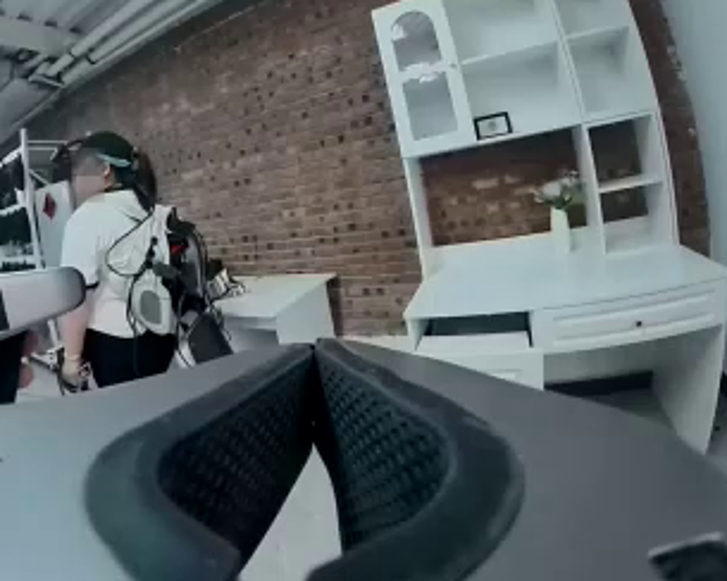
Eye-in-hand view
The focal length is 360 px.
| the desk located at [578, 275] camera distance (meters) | 1.19 |
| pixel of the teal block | No teal block in view |
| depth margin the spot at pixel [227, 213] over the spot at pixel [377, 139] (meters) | 0.43 |
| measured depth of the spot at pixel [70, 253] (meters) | 1.00 |
